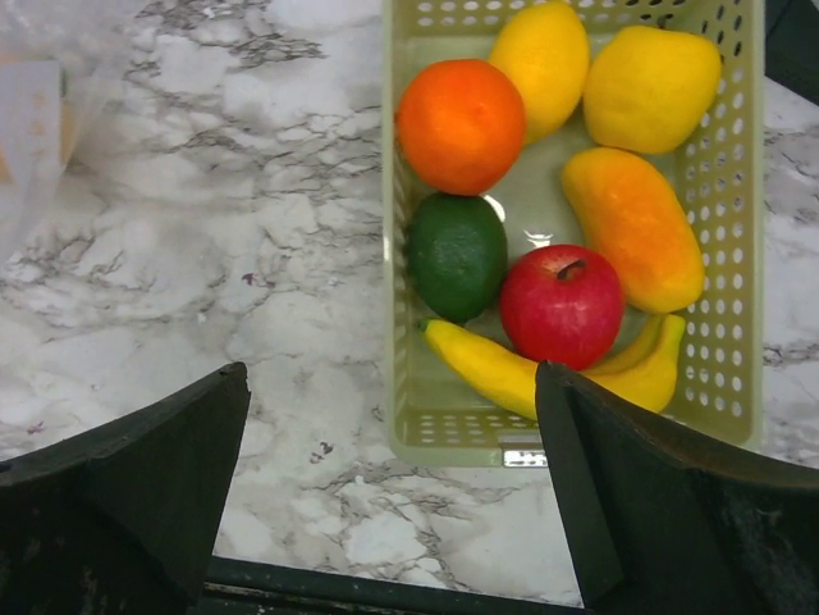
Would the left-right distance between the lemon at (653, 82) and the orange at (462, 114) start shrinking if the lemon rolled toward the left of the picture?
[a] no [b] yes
b

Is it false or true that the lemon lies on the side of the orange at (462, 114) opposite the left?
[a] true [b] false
a

